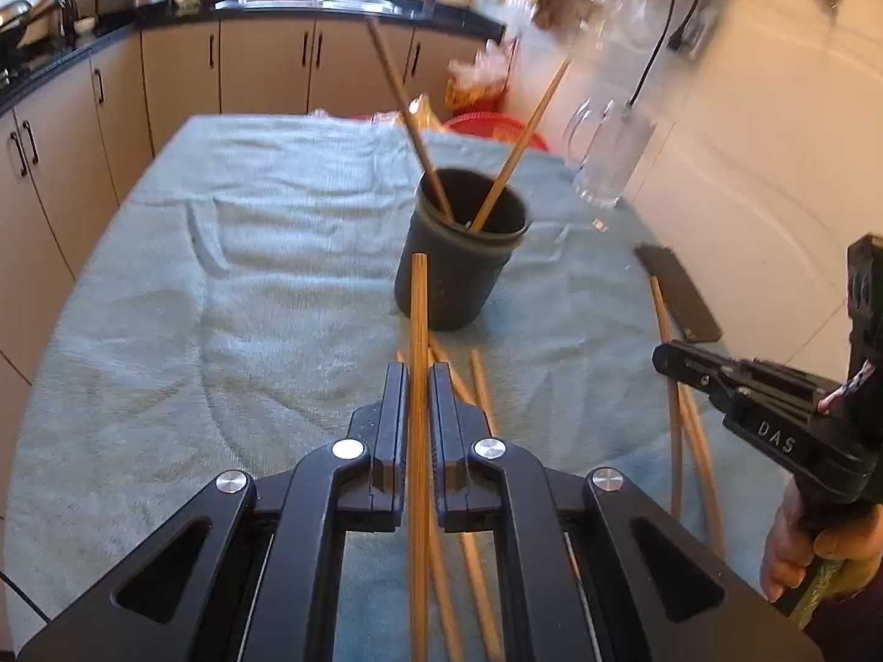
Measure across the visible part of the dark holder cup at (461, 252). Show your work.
True size ≈ 6.9 cm
Opposite edges: (409, 228), (500, 271)
Size in pixels = √((500 − 409)² + (271 − 228)²) = 101 px
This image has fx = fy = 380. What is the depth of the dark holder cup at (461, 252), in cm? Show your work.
Depth = focal length × true size / size in pixels = 380 × 6.9 / 101 = 26.0 cm
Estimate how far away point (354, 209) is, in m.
0.379
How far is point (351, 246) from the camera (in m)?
0.341
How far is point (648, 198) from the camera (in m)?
0.637
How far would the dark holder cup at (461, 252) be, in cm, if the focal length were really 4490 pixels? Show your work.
Depth = focal length × true size / size in pixels = 4490 × 6.9 / 101 = 306.7 cm
